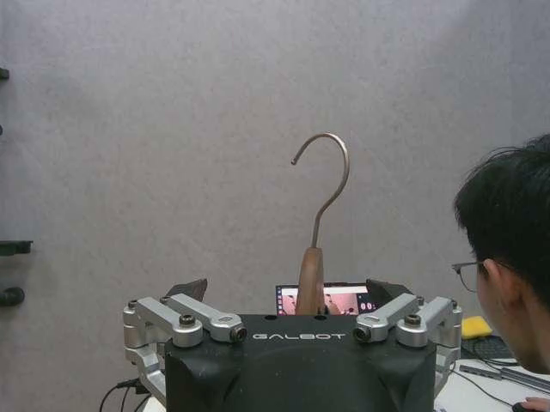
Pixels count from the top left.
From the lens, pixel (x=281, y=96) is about 117.2 centimetres away.
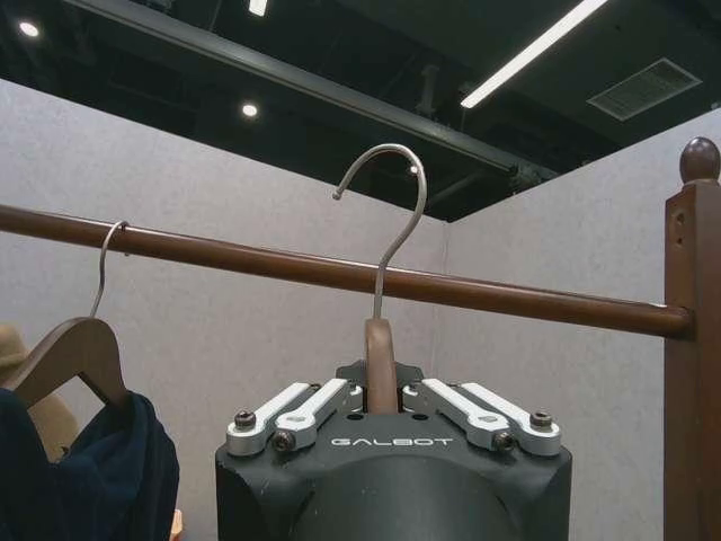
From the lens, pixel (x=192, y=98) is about 505.6 centimetres away.
